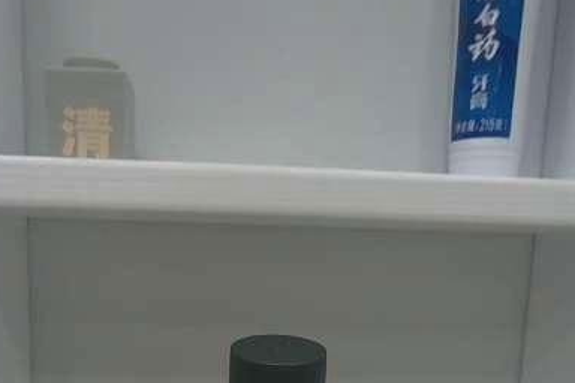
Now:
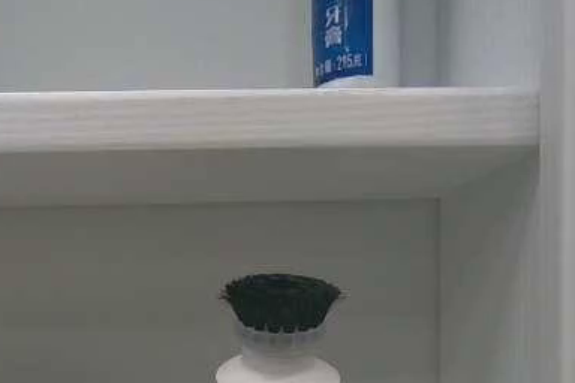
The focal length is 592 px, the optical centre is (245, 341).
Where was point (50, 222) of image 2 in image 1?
[212, 236]
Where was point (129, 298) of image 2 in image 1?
[275, 304]
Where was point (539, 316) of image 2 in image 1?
out of view
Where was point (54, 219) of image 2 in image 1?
[216, 234]
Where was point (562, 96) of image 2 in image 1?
out of view
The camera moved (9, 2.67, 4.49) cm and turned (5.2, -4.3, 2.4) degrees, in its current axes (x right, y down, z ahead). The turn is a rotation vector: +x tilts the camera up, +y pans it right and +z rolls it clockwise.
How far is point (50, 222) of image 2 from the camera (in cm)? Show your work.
Match in image 1: (212, 236)
Lens distortion: small
With the camera's turn undone = (212, 236) rotated by (-5.2, 4.3, -2.4) degrees = (253, 291)
Disparity in x = 253 - 50 = 203 px
Pixels from centre = 253 - 245 = 8 px
Depth = (focal length * move right - pixels from centre * move ahead) / disparity = (592 * 9 - 8 * 4.49) / 203 = (5328 - 35.92) / 203 = 5292.08 / 203 = 26.1 cm
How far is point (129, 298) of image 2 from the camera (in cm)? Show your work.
Match in image 1: (275, 304)
Lens distortion: small
With the camera's turn undone = (275, 304) rotated by (-5.2, 4.3, -2.4) degrees = (319, 356)
Disparity in x = 319 - 129 = 190 px
Pixels from centre = 319 - 245 = 74 px
Depth = (focal length * move right - pixels from centre * move ahead) / disparity = (592 * 9 - 74 * 4.49) / 190 = (5328 - 332.26) / 190 = 4995.74 / 190 = 26.3 cm
